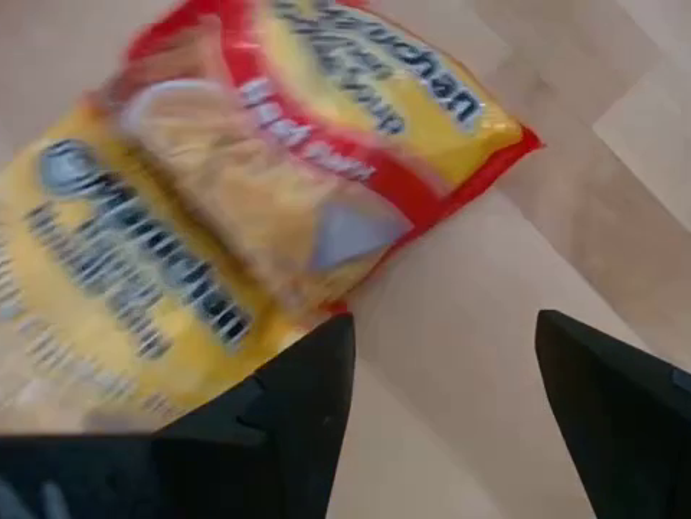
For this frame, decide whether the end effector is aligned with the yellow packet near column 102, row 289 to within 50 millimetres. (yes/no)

No.

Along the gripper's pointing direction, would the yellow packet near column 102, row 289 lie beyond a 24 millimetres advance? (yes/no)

Yes.

